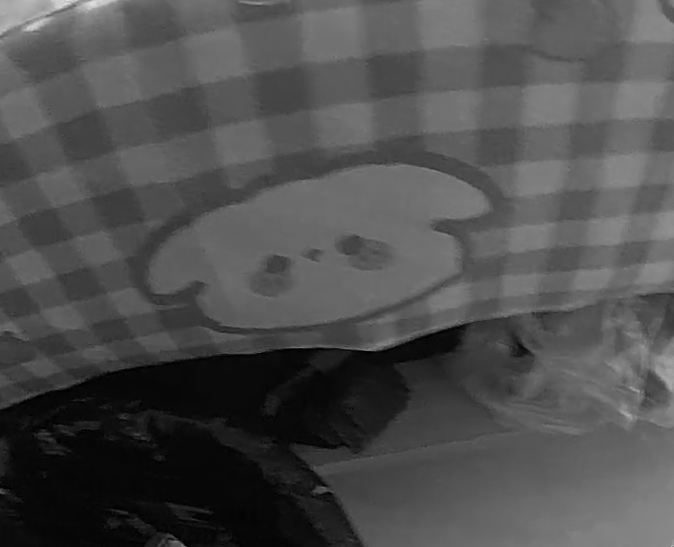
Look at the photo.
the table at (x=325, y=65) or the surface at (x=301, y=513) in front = table at (x=325, y=65)
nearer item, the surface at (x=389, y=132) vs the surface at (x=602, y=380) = surface at (x=389, y=132)
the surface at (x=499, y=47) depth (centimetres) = 15.0
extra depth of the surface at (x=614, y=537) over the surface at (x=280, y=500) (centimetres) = 17.7
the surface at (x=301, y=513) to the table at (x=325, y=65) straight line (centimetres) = 18.9
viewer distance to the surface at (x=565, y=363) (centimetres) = 30.5
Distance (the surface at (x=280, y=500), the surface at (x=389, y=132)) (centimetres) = 17.9
